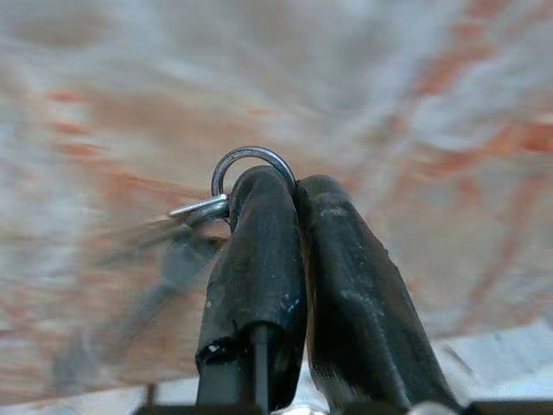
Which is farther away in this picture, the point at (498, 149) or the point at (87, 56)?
the point at (498, 149)
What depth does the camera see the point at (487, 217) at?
about 34.7 centimetres
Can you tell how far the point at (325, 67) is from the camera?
about 23.3 centimetres
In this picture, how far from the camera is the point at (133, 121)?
about 23.9 centimetres
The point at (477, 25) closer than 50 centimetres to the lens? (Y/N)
Y
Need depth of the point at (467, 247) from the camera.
about 37.5 centimetres
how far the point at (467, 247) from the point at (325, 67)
about 26.7 centimetres
